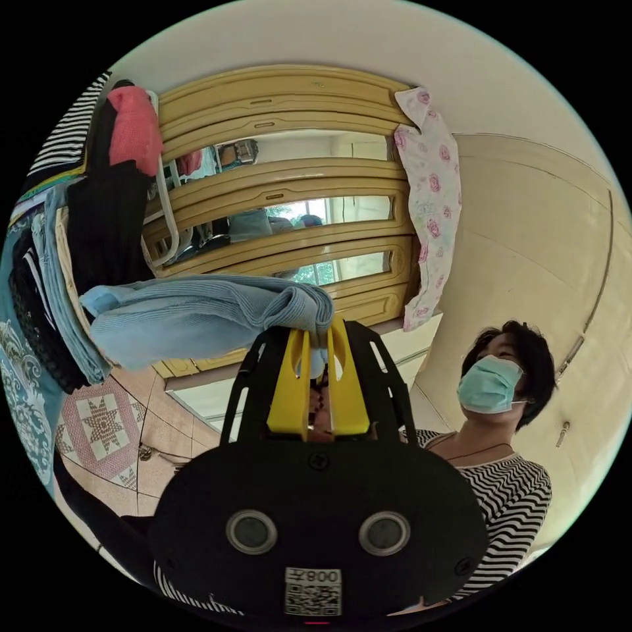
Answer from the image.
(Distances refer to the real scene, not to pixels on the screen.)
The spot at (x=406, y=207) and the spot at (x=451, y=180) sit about 0.60 meters from each other.
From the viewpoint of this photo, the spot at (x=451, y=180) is 1.06 meters away.
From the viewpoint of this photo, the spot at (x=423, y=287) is 1.53 meters away.
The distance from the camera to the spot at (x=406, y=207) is 1.19 meters.
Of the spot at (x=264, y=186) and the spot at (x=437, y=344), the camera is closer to the spot at (x=264, y=186).
